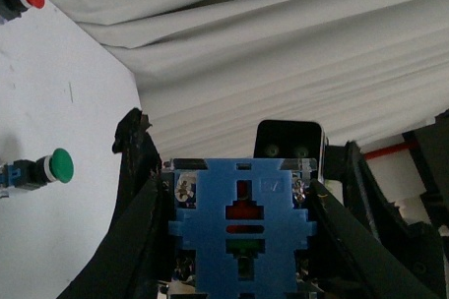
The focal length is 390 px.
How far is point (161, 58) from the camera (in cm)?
90.2
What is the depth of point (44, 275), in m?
0.45
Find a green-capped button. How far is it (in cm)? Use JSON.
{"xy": [61, 164], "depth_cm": 42.0}
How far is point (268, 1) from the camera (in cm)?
72.6
